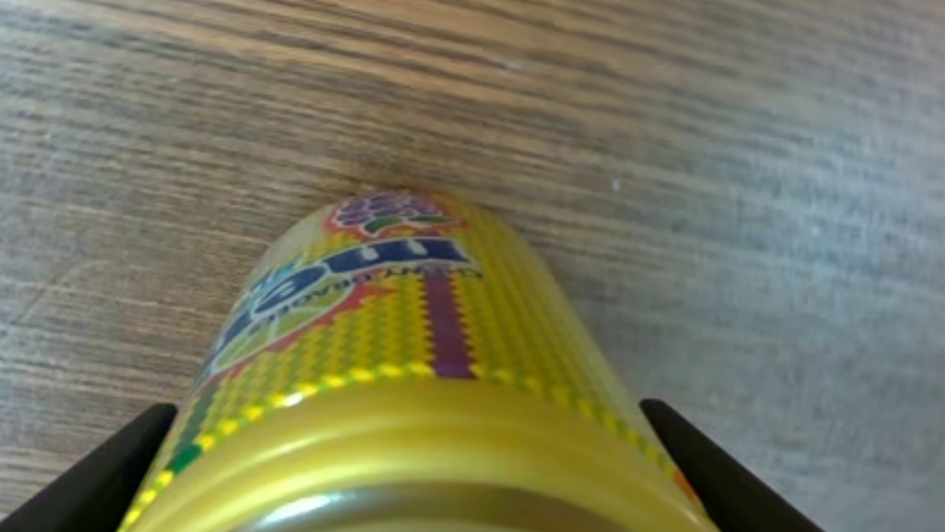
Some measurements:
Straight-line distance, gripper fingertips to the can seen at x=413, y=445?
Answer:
4.1cm
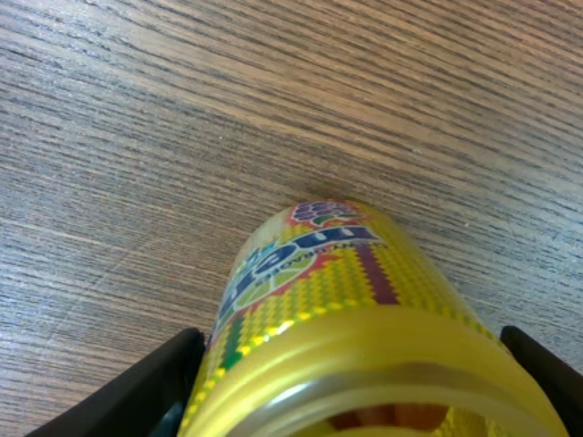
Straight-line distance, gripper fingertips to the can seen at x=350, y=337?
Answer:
3.9cm
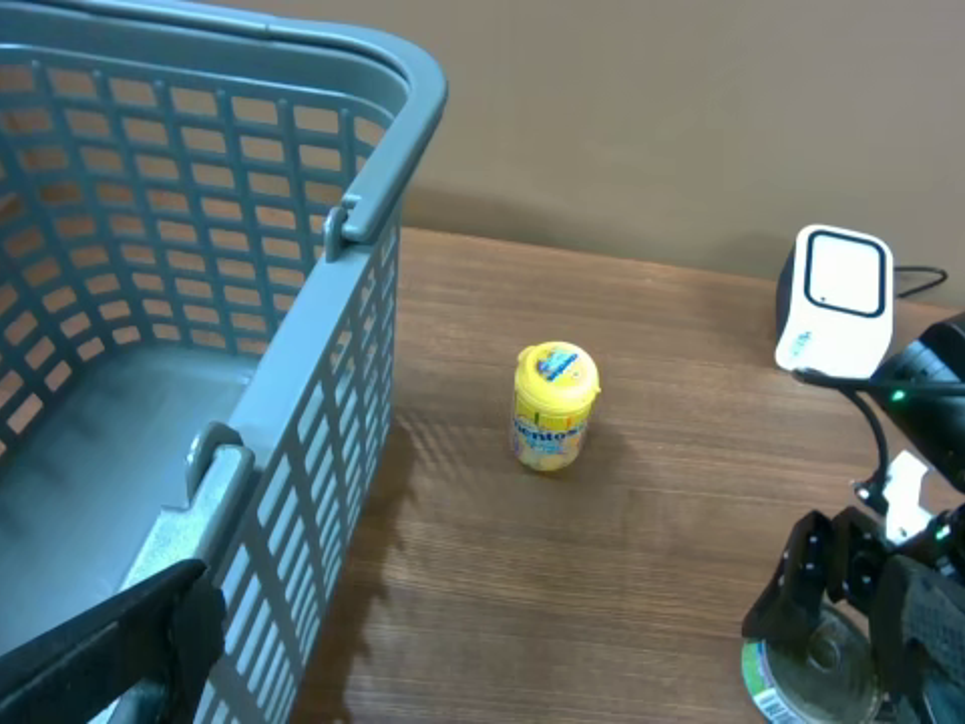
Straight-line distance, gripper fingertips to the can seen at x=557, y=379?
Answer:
34.1cm
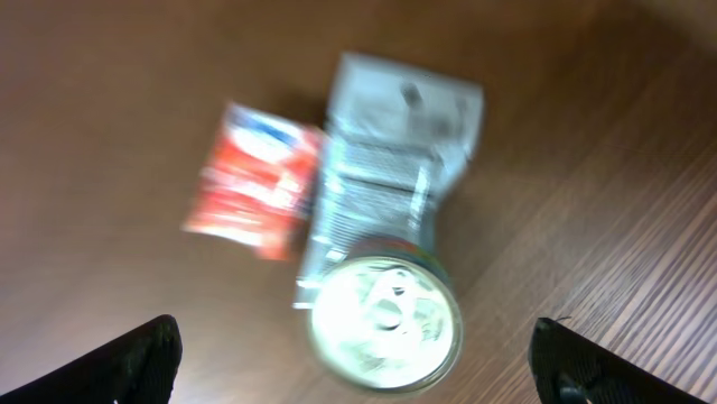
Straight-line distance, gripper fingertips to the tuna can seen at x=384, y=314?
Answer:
8.7cm
